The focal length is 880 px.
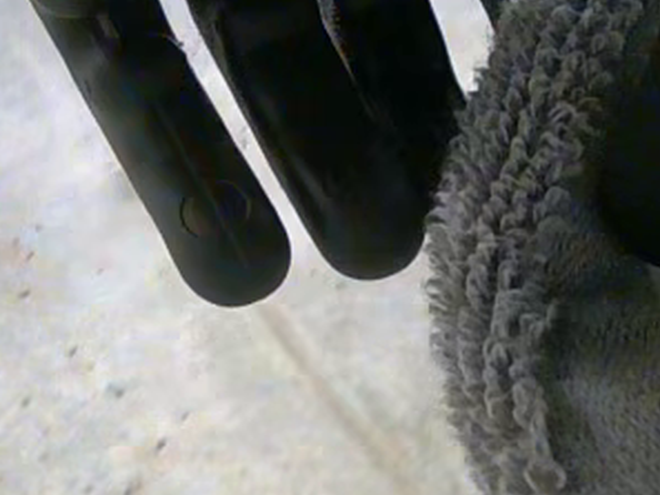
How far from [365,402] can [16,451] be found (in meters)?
0.275

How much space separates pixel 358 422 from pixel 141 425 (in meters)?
0.174

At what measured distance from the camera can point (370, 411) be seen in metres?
0.710

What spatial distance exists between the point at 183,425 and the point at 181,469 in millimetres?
38

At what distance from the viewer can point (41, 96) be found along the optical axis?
0.968m

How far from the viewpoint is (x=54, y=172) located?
0.902 m

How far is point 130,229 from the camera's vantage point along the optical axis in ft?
2.787

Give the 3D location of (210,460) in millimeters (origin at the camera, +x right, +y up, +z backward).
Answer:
(-92, -167, -699)

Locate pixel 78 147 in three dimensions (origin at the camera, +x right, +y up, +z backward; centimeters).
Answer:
(-24.6, 9.9, -92.0)

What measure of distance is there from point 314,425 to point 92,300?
23.8 cm

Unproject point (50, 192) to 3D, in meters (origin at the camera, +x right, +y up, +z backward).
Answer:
(-0.264, 0.052, -0.887)

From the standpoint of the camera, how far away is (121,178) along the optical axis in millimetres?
889

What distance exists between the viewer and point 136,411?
2.402 ft

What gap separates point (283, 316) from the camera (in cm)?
77.3

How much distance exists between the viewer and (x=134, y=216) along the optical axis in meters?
0.858

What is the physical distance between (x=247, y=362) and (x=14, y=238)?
0.267m

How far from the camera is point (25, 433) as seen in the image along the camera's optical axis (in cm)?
73.2
